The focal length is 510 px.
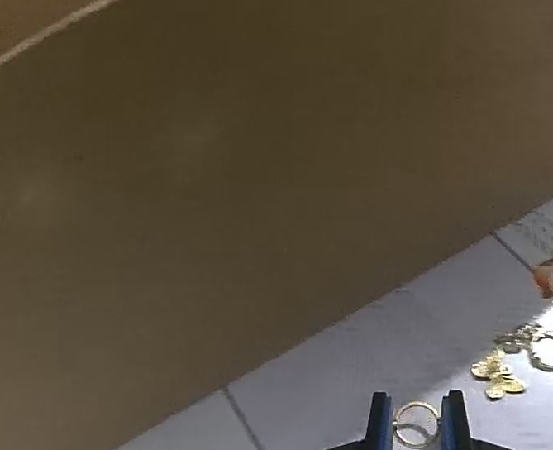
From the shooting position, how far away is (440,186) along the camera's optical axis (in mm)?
125

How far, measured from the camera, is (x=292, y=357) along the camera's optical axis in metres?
0.149

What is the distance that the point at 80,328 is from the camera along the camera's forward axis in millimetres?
103

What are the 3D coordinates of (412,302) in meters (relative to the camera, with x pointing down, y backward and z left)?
(0.024, -0.151, -0.041)

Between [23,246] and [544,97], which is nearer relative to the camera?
[23,246]

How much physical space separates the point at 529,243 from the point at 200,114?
0.122 meters

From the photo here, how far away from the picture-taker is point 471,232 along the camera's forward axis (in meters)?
0.151

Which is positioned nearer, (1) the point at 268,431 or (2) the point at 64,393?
(2) the point at 64,393

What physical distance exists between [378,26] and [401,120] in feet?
0.081

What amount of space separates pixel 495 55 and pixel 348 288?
74mm

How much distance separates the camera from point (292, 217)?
0.109m

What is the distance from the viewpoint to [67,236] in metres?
0.086

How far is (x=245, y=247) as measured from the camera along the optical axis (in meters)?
0.109

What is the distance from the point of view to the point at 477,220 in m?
0.147

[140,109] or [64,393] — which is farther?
[64,393]

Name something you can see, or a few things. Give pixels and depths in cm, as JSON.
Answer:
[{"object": "floral tablecloth", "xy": [331, 419], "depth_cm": 13.3}, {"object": "big open cardboard box", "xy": [248, 155], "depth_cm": 9.2}, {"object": "gold butterfly charm", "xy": [501, 375], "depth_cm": 12.8}, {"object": "round clasp", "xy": [548, 350], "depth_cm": 12.9}]

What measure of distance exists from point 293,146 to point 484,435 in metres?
0.091

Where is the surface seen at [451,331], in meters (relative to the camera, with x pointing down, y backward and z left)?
(0.031, -0.141, -0.051)
